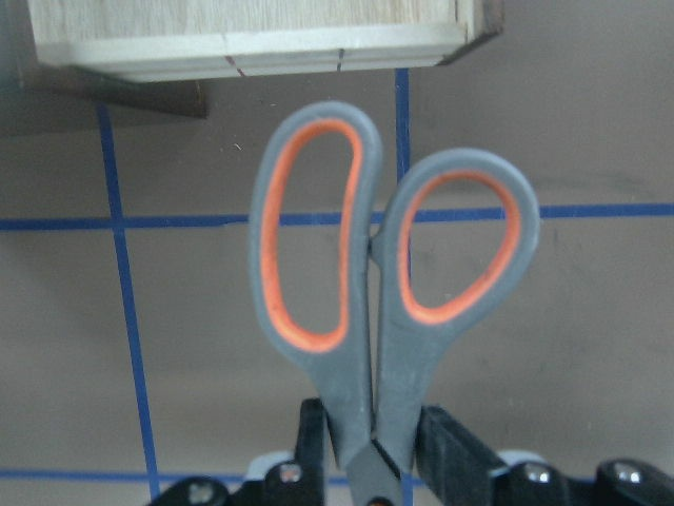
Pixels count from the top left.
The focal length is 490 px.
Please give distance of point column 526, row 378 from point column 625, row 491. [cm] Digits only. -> 33.9
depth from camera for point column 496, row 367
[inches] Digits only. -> 16.4
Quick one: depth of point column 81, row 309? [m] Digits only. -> 0.431
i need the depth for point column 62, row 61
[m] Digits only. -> 0.210
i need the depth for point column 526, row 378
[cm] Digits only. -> 41.8
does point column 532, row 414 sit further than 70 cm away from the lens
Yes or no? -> no
